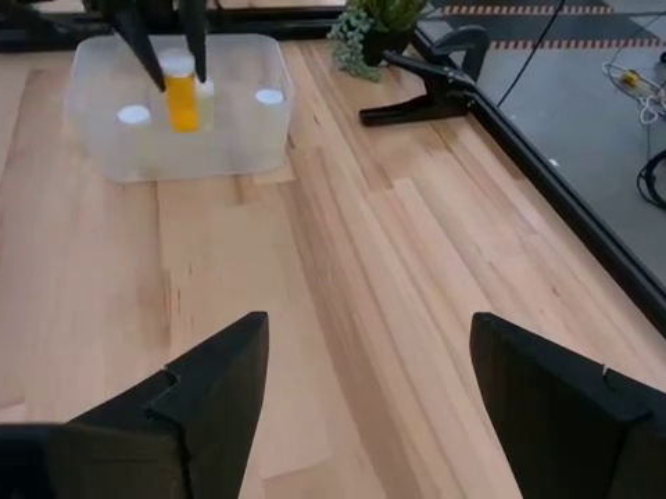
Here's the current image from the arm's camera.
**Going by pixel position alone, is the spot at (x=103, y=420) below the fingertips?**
yes

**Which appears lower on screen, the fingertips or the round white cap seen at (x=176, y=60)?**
the fingertips

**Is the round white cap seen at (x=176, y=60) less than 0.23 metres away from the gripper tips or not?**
no

